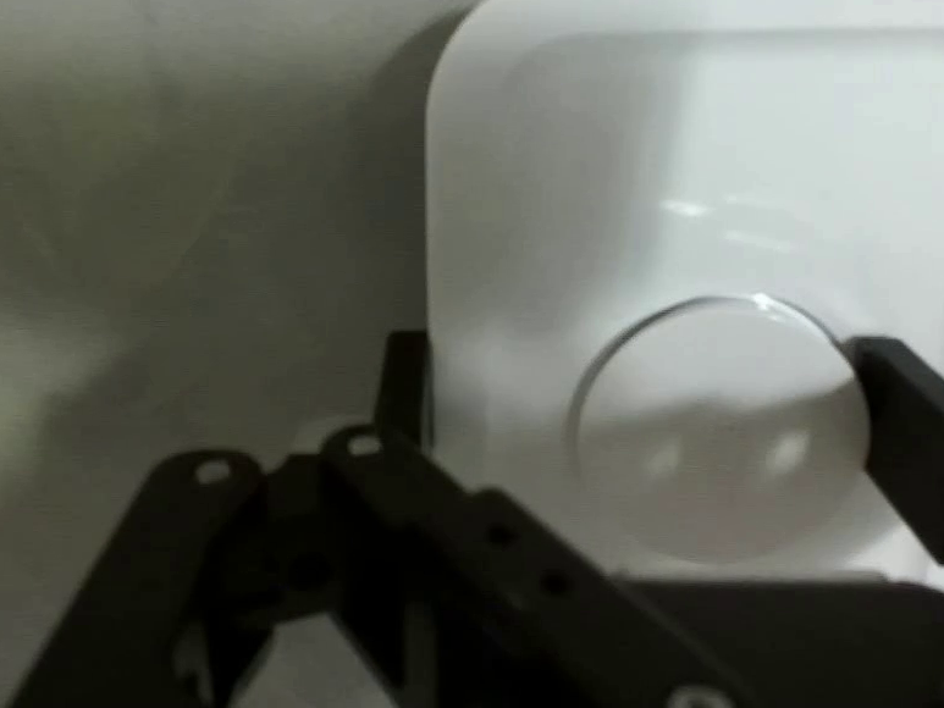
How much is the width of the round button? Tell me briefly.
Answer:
Approximately 5.3 cm.
